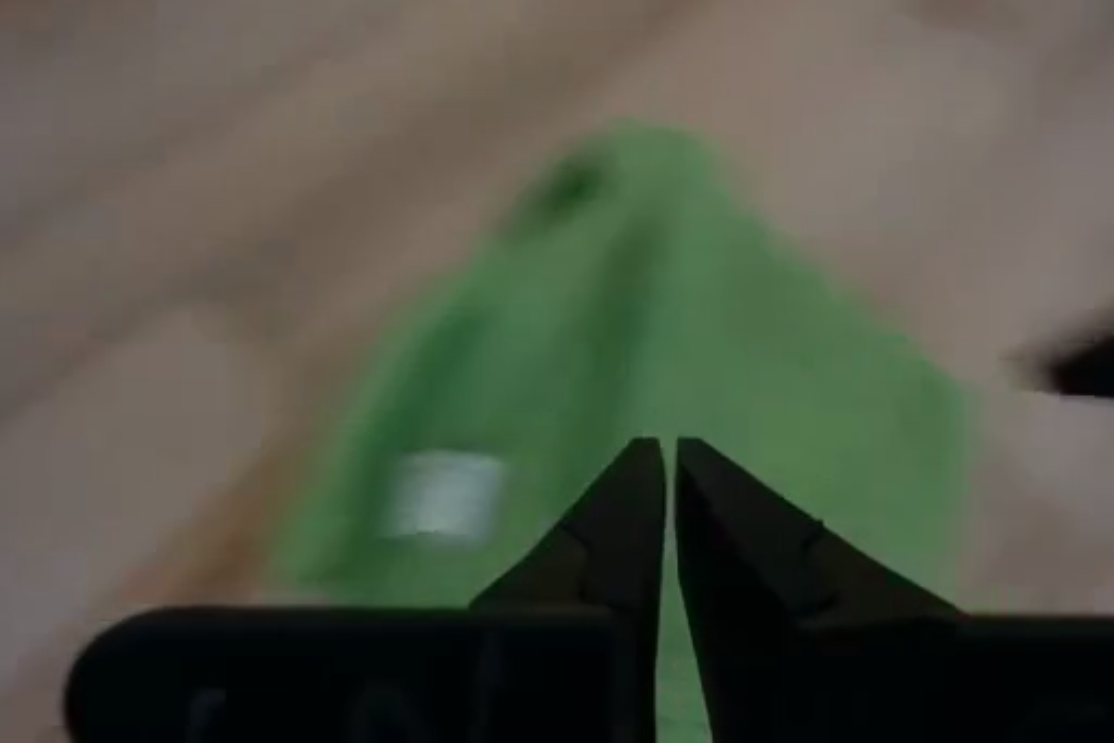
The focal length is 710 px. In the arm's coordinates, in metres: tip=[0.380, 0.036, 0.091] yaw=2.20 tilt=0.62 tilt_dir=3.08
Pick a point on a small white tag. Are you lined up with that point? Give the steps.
Small white tag: at (446, 494)
Spot straight below the gripper: (509, 464)
Error right in the picture ≈ -0.018 m
Error up in the picture ≈ -0.007 m
Picture right, in the arm's axes = (cos(yaw), sin(yaw)) = (cos(2.20), sin(2.20)) = (-0.589, 0.808)
Picture up, in the arm's axes = (-sin(yaw), cos(yaw)) = (-0.808, -0.589)
Move = error right · picture right + error up · picture up = -0.018 · (-0.589, 0.808) + (-0.007) · (-0.808, -0.589) = (0.016, -0.010) m
Goal = tip + move = (0.380, 0.036) + (0.016, -0.010) = (0.396, 0.026) m
Length of the move = √(0.016² + (-0.010)²) = 0.019 m
Lined up (within 0.02 m)? 0.019 < 0.02, so yes
